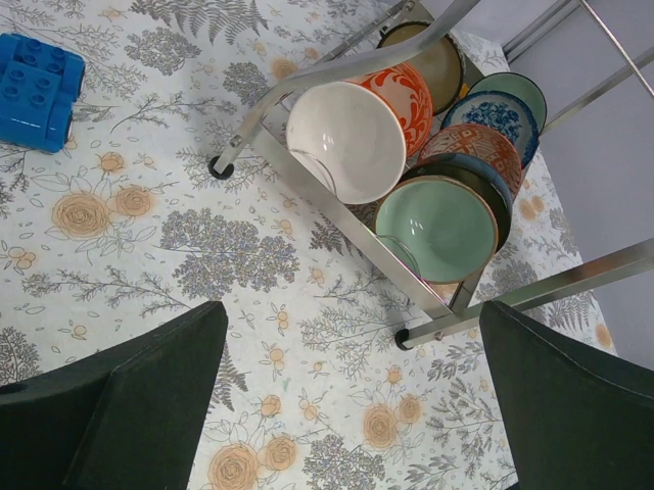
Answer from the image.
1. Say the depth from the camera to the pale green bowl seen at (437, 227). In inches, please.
17.2in
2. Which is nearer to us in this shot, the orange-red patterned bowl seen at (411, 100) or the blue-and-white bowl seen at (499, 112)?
the orange-red patterned bowl
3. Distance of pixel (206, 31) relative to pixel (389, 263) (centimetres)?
32.8cm
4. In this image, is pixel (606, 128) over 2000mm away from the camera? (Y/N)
N
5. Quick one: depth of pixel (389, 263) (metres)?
0.418m
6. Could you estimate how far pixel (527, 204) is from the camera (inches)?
27.3in
